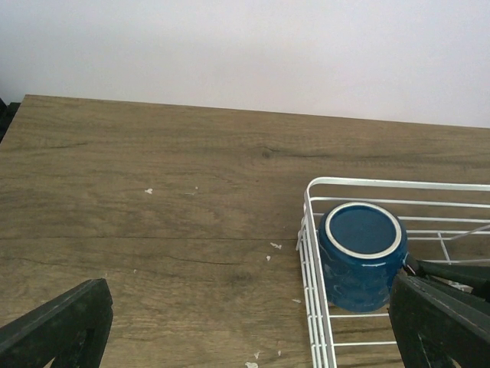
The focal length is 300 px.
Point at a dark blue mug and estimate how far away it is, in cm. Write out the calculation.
Position in the image: (361, 237)
Edge pixels: (362, 202), (362, 312)
Apparent span = 312 - 202 = 110 px
Physical span ≈ 11.0 cm
Depth = focal length × physical span / apparent span = 300 × 11.0 / 110 = 30.0 cm
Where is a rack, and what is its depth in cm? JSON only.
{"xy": [448, 222], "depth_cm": 43.7}
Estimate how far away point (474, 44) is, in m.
0.411
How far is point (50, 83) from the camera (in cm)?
45.1
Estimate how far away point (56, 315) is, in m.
0.069
